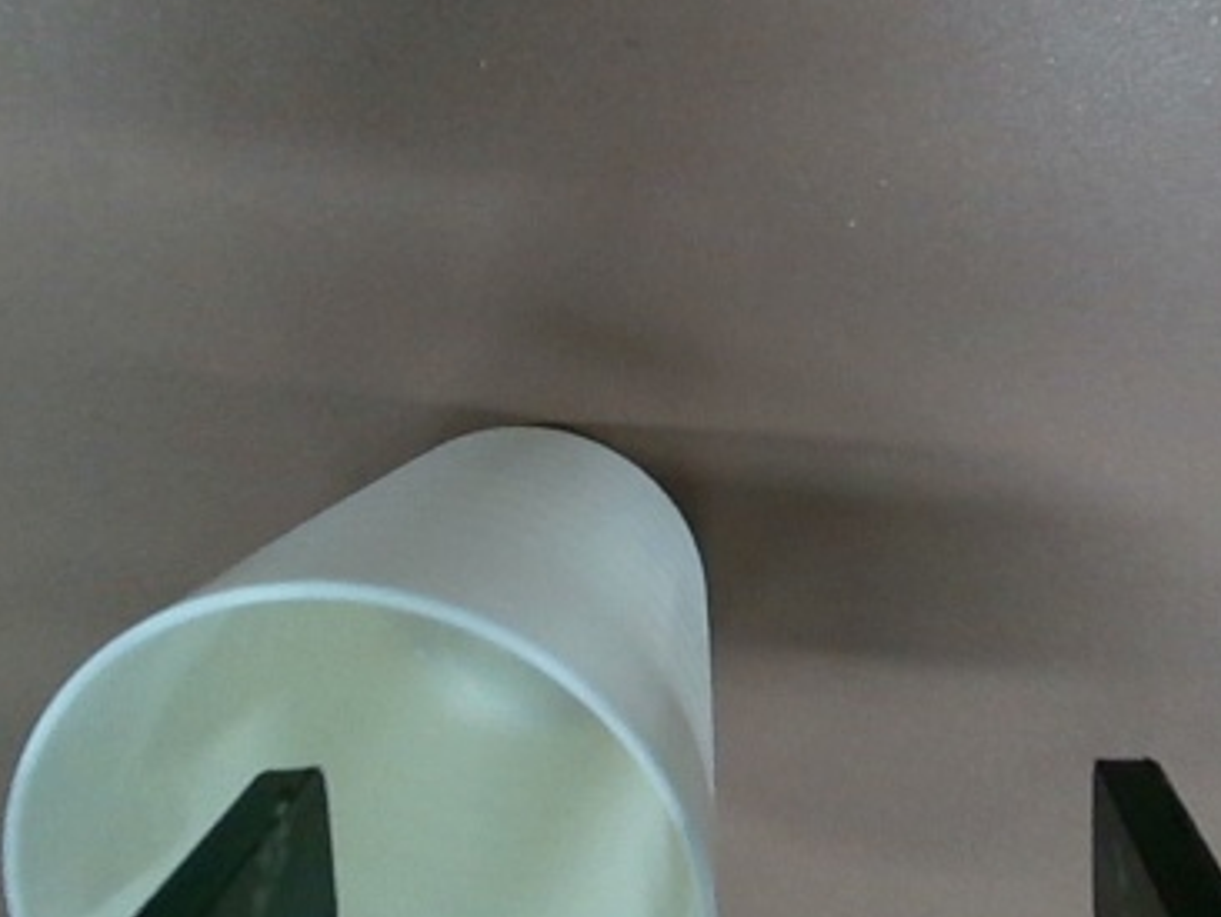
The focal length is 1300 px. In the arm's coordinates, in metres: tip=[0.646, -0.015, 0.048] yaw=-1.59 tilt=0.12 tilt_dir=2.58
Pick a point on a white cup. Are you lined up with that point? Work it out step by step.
White cup: pixel (488, 815)
Going straight down, the gripper lands at: (710, 781)
Gap right in the image ≈ -0.036 m
Gap up in the image ≈ -0.020 m
Image right, in the arm's axes = (cos(yaw), sin(yaw)) = (cos(-1.59), sin(-1.59)) = (-0.019, -1.000)
Image up, in the arm's axes = (-sin(yaw), cos(yaw)) = (1.000, -0.019)
Move = gap right × image right + gap up × image up = -0.036 × (-0.019, -1.000) + (-0.020) × (1.000, -0.019) = (-0.019, 0.036) m
Target = tip + move = (0.646, -0.015) + (-0.019, 0.036) = (0.627, 0.021) m
Distance to move = √((-0.019)² + 0.036²) = 0.041 m
Lined up (within 0.02 m)? 0.041 ≥ 0.02, so no
